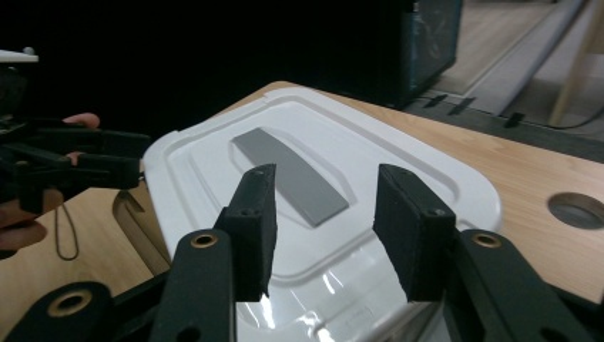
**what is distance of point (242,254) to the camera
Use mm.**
76 millimetres from the camera.

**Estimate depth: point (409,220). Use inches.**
2.8 inches from the camera.

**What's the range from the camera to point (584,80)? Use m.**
It's roughly 1.557 metres from the lens.

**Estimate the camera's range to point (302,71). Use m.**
I'd estimate 1.524 metres.

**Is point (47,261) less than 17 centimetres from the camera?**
no

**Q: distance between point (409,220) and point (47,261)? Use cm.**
47.4 centimetres

